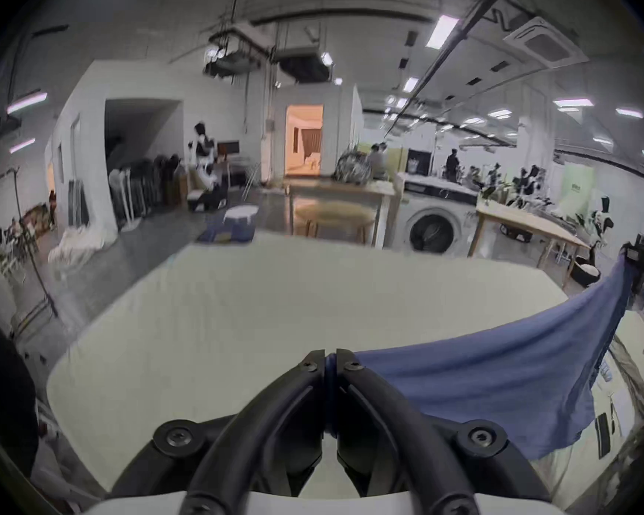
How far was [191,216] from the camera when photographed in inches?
125.67

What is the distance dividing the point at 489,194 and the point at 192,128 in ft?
27.226

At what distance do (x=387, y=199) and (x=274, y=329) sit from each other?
1.274m

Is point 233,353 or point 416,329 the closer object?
point 233,353

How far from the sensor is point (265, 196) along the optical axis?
451.8cm

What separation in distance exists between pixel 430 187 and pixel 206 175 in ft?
11.276

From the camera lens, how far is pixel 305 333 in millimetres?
514

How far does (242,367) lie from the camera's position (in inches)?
15.96

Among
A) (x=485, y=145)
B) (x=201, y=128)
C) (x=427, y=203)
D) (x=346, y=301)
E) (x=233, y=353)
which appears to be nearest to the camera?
(x=233, y=353)

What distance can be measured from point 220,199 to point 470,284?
373.8 centimetres

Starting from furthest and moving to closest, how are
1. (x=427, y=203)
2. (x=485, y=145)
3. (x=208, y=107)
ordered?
(x=485, y=145)
(x=208, y=107)
(x=427, y=203)

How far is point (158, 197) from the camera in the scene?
3675 millimetres

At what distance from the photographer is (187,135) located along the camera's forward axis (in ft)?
11.639

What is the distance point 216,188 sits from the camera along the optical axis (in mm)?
3284

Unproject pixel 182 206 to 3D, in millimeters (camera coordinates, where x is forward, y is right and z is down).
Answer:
(3722, -2914, -1062)

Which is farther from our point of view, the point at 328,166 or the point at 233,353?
the point at 328,166

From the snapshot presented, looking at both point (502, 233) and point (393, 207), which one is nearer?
point (393, 207)

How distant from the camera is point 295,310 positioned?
23.06 inches

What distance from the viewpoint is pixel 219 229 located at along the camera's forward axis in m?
0.972

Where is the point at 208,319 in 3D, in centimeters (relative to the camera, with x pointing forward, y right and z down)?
(51.3, -31.5, 17.0)

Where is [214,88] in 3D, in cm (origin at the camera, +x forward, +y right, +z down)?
(371.5, -272.1, -425.7)

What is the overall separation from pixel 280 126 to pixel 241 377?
684.1 centimetres

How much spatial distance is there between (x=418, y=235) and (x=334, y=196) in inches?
27.82
